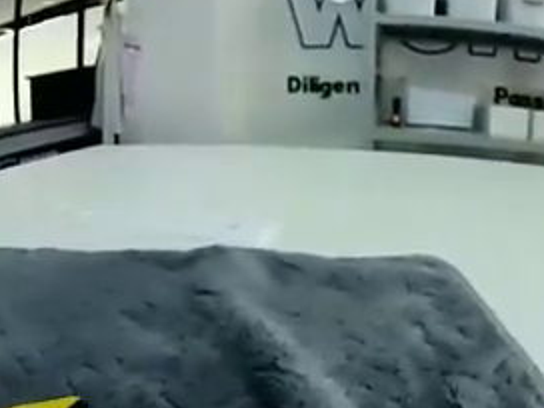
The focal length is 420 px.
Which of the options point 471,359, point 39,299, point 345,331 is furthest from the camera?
point 39,299

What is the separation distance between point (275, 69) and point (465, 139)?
129.9 centimetres

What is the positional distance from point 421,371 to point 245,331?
9.2 cm

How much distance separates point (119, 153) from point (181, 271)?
792 millimetres

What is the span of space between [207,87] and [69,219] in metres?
2.29

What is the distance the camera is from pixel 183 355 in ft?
0.66

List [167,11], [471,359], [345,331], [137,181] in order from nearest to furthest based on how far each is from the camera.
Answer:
[471,359], [345,331], [137,181], [167,11]

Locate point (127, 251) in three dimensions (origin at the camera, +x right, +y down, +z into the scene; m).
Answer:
(-0.122, 0.038, 0.340)

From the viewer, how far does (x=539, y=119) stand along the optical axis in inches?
75.27

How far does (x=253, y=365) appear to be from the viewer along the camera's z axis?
7.51 inches

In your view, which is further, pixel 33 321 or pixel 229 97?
pixel 229 97

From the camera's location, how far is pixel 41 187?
659 mm

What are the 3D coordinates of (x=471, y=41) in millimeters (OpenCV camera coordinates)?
(1182, -1005, 2232)

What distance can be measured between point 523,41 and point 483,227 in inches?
85.37

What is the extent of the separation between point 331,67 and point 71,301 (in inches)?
99.61

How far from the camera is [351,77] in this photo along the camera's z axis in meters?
2.54

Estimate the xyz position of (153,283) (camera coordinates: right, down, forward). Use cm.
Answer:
(-8.1, 5.3, 27.8)

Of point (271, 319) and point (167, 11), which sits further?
point (167, 11)

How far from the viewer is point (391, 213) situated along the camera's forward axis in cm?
46.9

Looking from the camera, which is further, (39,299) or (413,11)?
(413,11)

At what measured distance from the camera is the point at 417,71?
2.39m

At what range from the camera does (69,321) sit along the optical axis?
231 millimetres

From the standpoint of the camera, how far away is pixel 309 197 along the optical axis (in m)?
0.55
